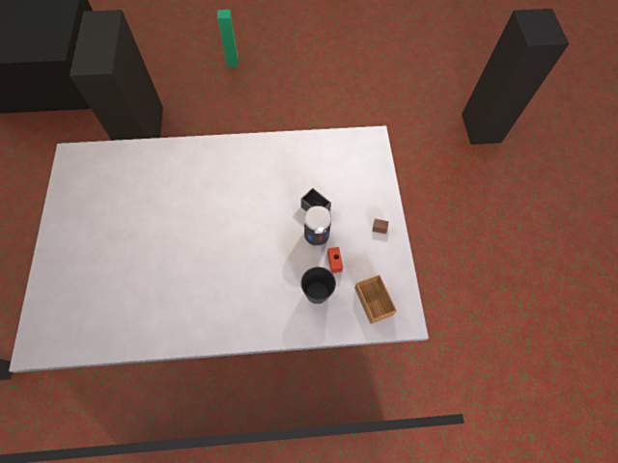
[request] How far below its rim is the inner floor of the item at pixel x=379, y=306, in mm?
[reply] 43 millimetres
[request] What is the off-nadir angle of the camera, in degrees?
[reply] 26 deg
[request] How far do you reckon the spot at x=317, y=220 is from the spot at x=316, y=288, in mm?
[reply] 190 millimetres
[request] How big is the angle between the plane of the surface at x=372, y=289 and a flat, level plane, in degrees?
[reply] 0 deg
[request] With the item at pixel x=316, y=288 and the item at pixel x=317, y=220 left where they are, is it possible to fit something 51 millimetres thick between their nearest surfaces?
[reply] yes
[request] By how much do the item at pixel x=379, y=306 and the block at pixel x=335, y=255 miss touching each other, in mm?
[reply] 57 millimetres
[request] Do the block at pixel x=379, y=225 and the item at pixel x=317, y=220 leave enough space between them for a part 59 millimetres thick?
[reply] yes
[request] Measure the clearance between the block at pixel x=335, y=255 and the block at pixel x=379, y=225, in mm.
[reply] 121 millimetres
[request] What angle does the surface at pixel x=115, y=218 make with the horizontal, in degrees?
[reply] 0 deg
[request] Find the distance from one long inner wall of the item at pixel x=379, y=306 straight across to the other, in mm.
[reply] 63 millimetres
